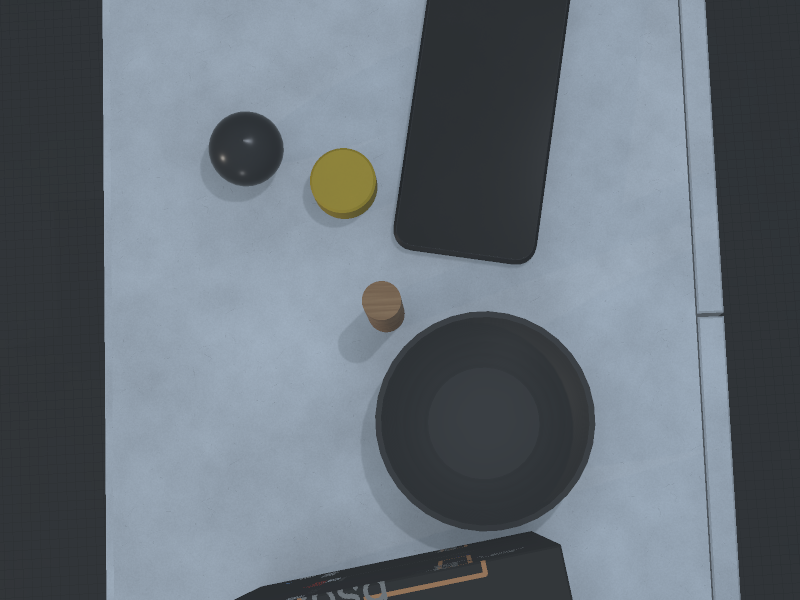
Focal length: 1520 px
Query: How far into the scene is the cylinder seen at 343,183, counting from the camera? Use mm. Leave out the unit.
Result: 802
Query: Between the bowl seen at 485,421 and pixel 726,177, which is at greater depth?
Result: pixel 726,177
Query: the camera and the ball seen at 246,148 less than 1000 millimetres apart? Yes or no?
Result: yes
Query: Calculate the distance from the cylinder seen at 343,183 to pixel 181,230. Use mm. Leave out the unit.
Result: 94
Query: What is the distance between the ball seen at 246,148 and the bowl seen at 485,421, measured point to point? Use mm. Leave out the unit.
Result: 190
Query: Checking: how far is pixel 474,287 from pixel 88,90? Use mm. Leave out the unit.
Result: 1471
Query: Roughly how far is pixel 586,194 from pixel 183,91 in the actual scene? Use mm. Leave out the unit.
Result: 227
